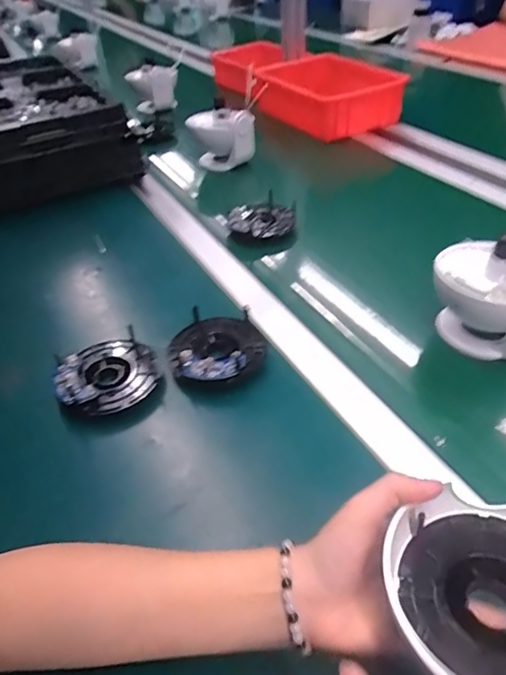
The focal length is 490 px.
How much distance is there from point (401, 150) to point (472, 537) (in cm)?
87.1

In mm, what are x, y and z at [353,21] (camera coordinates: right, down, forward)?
(336, -1053, 1647)

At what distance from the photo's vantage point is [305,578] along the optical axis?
272mm

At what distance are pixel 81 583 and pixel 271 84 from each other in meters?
0.853

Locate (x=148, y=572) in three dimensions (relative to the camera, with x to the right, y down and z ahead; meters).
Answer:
(-0.062, 0.141, 0.297)

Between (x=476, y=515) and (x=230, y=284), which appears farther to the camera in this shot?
(x=230, y=284)

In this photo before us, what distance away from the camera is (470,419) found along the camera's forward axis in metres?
0.550

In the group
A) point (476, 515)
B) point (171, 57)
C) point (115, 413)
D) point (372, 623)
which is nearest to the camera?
point (372, 623)

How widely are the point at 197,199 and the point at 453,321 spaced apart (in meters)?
0.609

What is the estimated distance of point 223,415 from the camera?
0.461 metres

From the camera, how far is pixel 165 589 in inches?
11.31

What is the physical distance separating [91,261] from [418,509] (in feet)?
1.866

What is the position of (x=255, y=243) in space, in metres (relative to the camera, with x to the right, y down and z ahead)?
(0.004, -0.134, 0.703)

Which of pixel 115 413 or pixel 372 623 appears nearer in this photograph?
pixel 372 623

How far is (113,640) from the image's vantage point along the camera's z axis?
28.4 cm

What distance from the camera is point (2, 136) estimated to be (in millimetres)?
722

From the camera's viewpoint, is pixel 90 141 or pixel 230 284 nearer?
pixel 90 141

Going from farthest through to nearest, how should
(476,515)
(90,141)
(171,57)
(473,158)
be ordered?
(171,57)
(473,158)
(90,141)
(476,515)

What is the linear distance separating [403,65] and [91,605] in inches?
63.09

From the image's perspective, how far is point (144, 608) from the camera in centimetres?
28.3

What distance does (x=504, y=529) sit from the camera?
0.957ft

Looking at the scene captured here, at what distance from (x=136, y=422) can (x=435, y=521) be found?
0.286 metres

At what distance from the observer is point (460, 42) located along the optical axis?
4.858 feet
